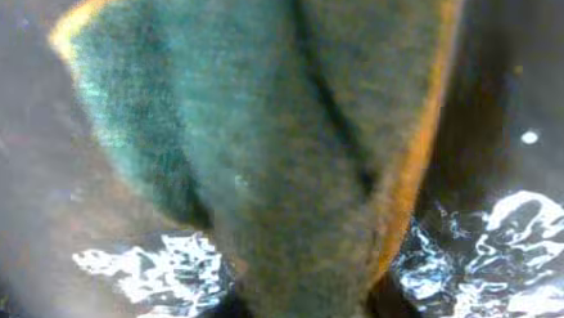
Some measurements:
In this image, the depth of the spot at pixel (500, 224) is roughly 84 mm.
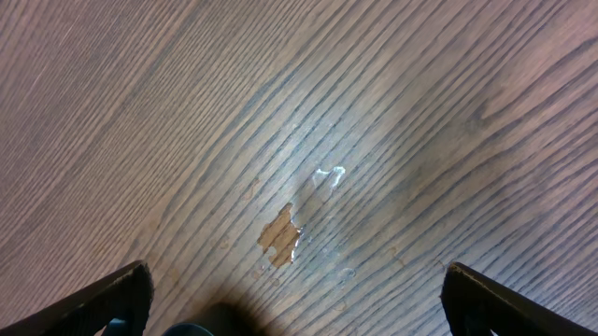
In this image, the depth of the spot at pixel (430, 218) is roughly 196 mm.
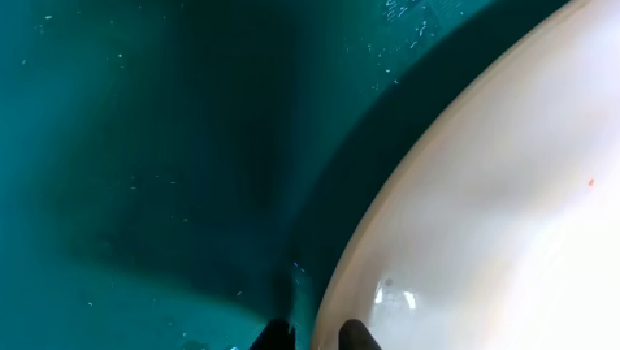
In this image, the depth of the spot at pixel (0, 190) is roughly 88 mm.
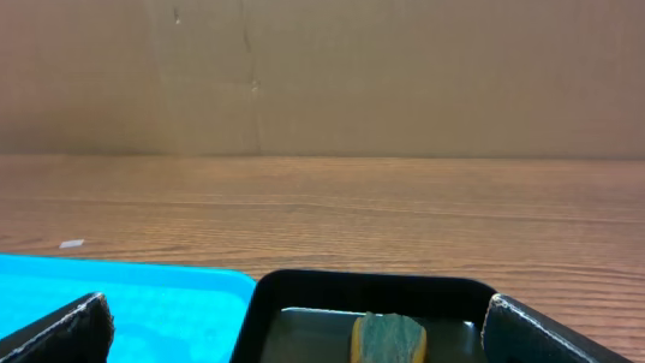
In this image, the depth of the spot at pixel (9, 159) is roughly 677 mm.
